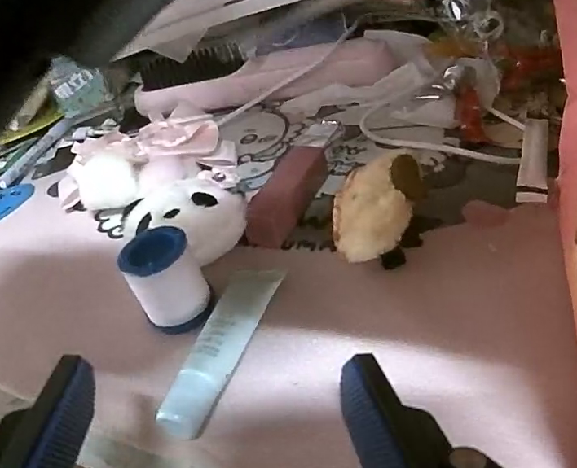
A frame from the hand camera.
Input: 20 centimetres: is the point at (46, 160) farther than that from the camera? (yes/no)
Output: Yes.
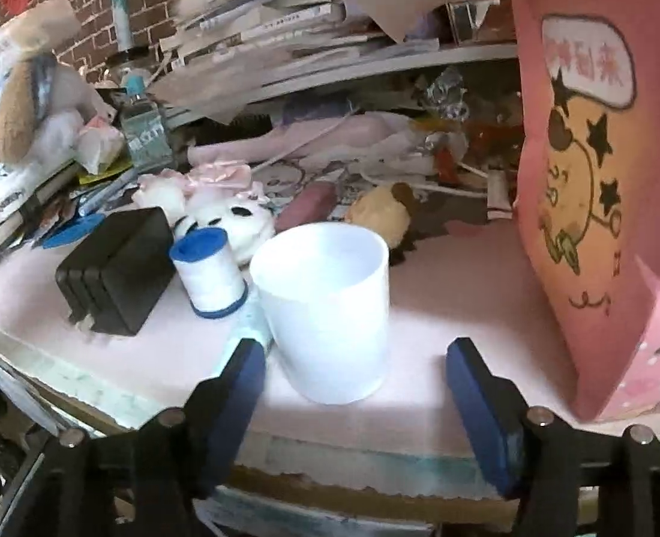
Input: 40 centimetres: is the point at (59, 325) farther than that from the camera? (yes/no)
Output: No.
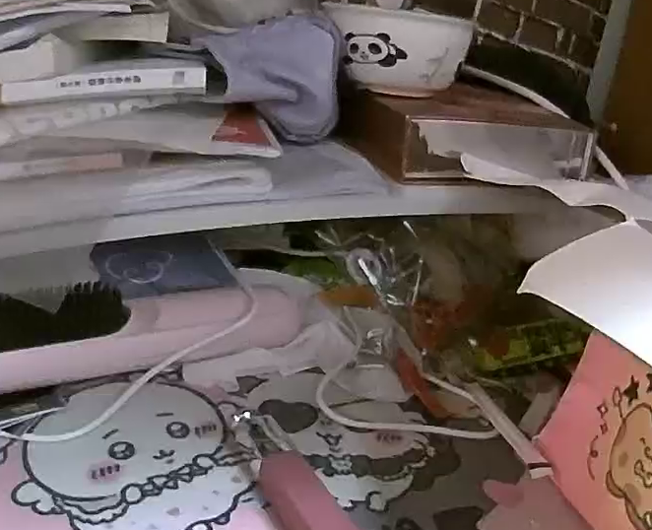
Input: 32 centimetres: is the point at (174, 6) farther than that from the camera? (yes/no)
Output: Yes.
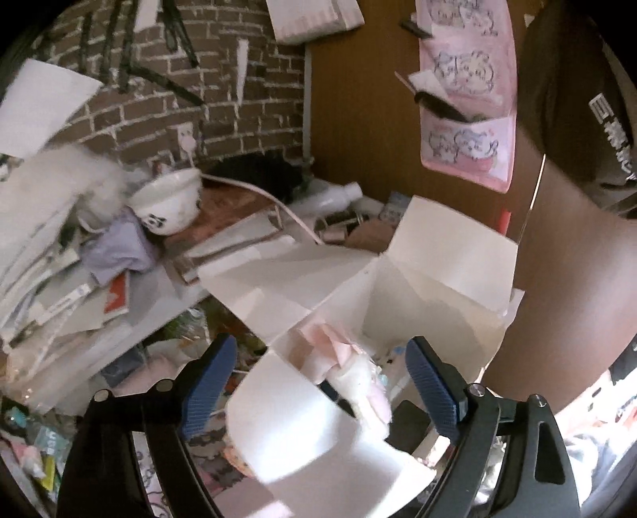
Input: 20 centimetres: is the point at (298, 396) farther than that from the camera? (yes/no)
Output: No.
